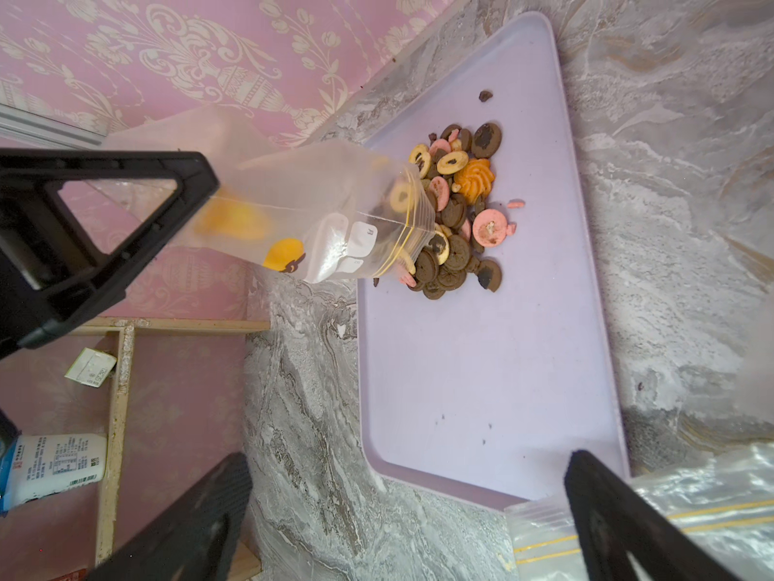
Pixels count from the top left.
The straight-line distance between the gripper tips and the ziploc bag at 320,210 is 148 millimetres.
The gap between the jaw tips and the lilac tray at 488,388 is about 203 millimetres.
